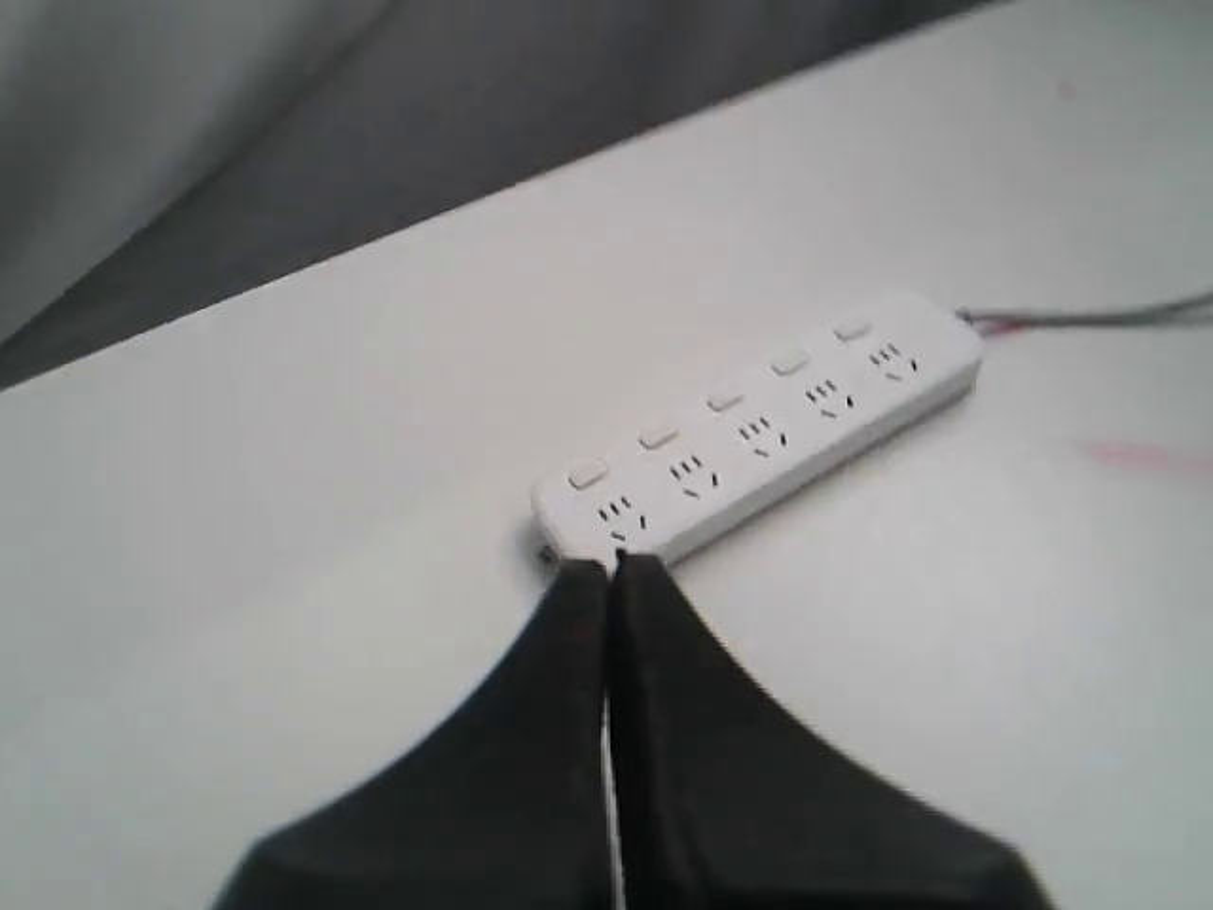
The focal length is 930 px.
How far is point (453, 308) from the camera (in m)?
0.573
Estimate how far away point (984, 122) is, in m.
0.630
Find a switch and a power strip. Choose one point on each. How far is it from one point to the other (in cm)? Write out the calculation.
Switch: pixel (582, 474), depth ≈ 44.7 cm
Power strip: pixel (702, 469), depth ≈ 44.2 cm
Gap in the image plane ≈ 5.7 cm
Depth gap = 44.7 - 44.2 = 0.5 cm
Total distance = sqrt(gap in the image plane^2 + depth gap^2) = sqrt(5.7^2 + 0.5^2) = 5.7 cm
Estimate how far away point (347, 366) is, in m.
0.553
